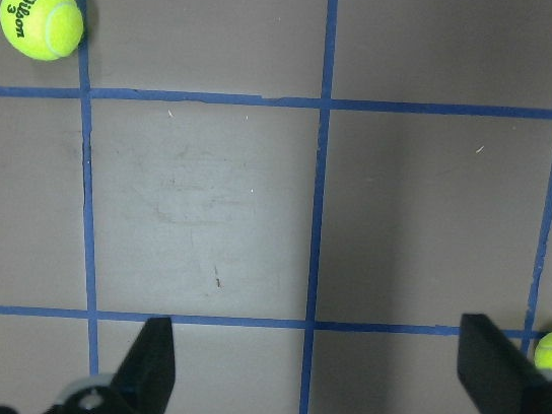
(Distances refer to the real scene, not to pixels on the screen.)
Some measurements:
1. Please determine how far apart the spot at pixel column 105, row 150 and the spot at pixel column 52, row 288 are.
16.4 centimeters
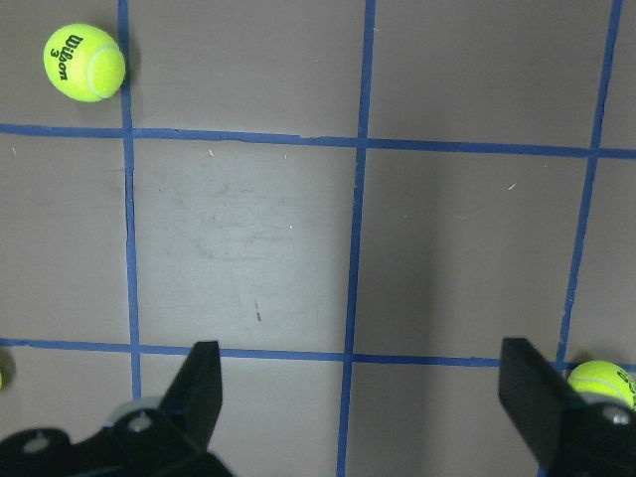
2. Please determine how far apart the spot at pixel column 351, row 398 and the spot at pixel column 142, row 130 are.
37.0 centimeters
